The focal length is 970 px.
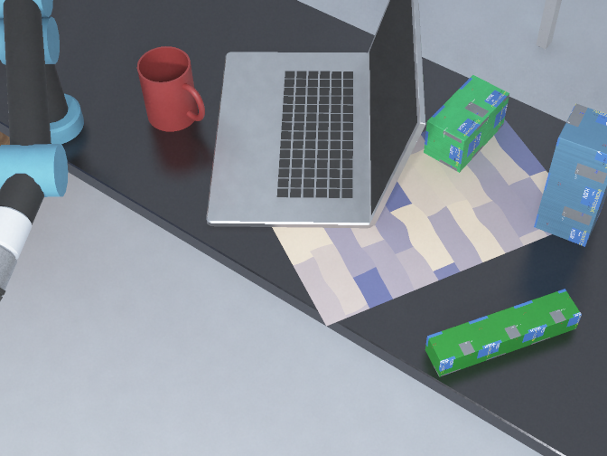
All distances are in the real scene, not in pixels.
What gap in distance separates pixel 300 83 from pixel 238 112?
0.379 ft

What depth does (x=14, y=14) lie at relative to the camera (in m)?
1.308

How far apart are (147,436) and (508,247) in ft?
3.496

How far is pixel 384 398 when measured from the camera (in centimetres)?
215.7

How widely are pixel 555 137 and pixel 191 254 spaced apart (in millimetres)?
1149

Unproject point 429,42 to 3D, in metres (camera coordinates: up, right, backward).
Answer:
(0.543, 0.370, -2.847)

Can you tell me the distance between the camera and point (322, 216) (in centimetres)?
139.8

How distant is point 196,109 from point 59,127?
0.213 m

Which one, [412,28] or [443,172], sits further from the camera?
[443,172]

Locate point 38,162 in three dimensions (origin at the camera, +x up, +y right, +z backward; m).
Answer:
(0.080, -0.323, -1.179)

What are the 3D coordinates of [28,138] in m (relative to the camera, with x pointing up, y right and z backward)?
(0.111, -0.342, -1.205)

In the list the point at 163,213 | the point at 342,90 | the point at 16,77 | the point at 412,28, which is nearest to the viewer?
the point at 16,77

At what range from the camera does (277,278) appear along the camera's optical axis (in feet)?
4.429

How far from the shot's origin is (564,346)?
1.273m

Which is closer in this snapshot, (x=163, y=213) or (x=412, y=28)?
(x=412, y=28)

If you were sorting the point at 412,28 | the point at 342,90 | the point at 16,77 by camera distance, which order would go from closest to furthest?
the point at 16,77
the point at 412,28
the point at 342,90

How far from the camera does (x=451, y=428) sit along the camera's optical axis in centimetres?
211.0

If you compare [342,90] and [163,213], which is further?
[342,90]

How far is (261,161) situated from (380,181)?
202 millimetres

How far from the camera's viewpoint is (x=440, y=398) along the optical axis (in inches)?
84.80

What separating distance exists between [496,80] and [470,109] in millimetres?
1366

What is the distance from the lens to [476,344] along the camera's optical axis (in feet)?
4.057

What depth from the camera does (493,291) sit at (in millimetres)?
1328
